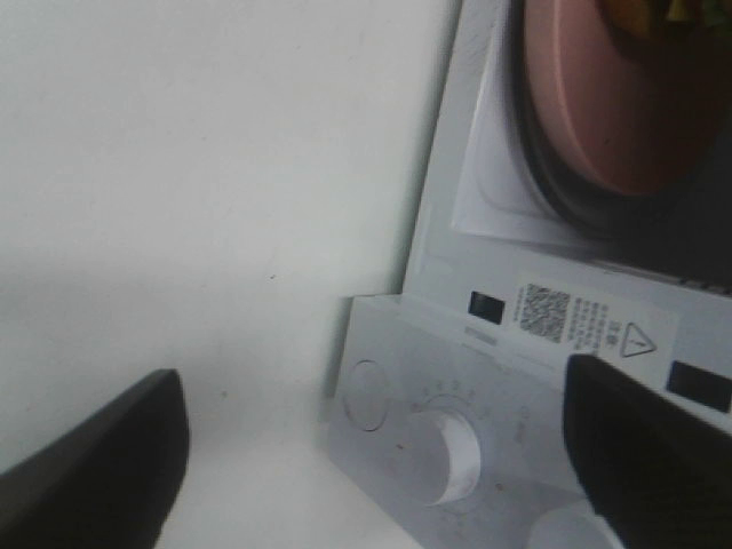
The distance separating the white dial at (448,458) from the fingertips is 0.13 meters.
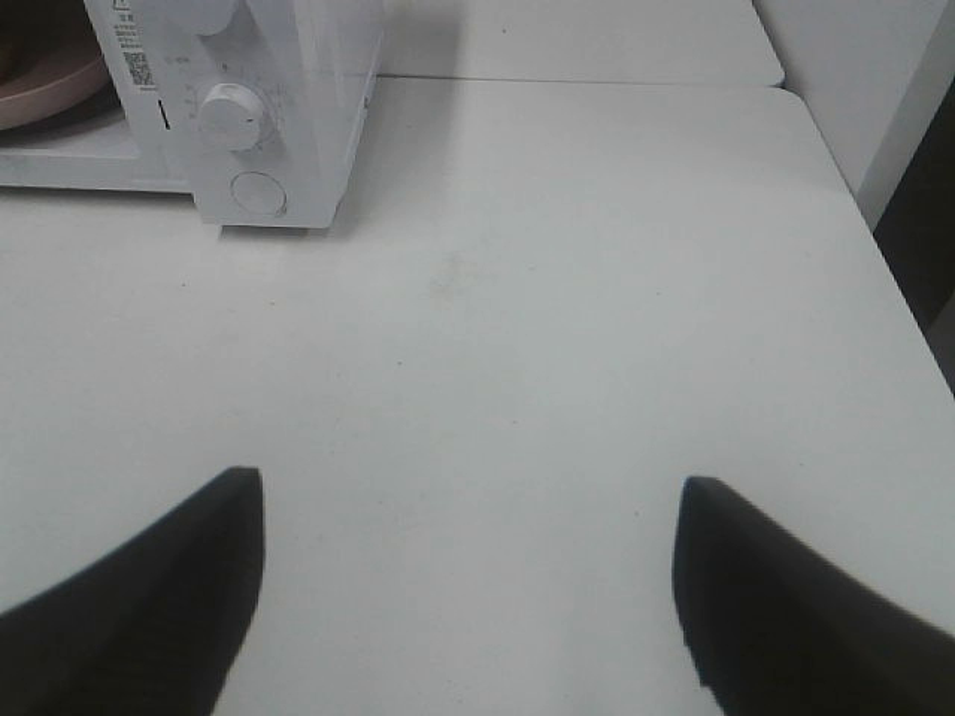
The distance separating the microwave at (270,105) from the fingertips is 0.40 meters.
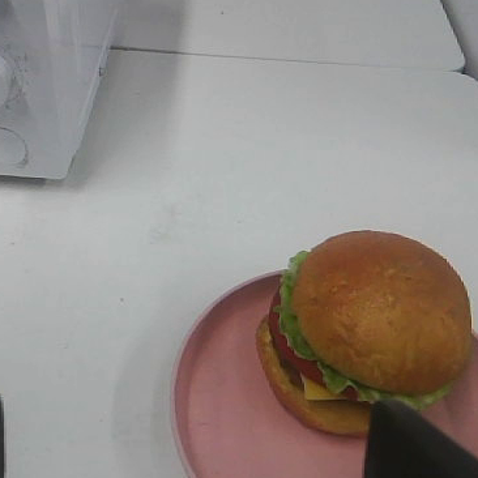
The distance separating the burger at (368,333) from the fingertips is 0.23 meters.
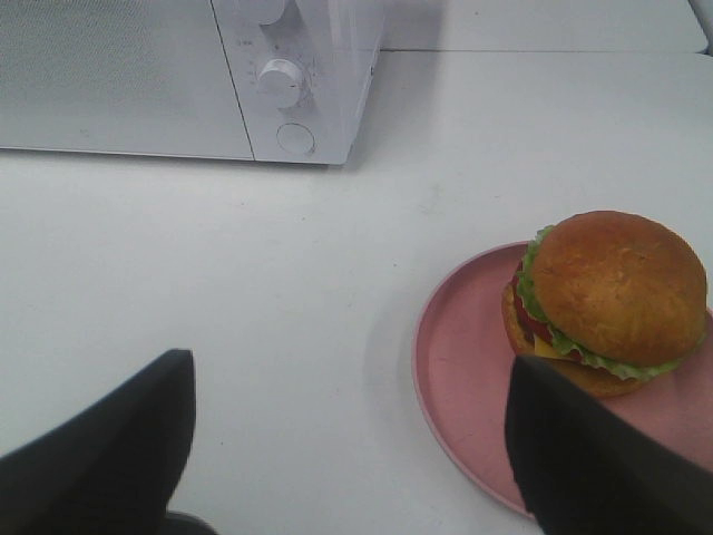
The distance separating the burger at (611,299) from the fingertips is 0.24 meters.
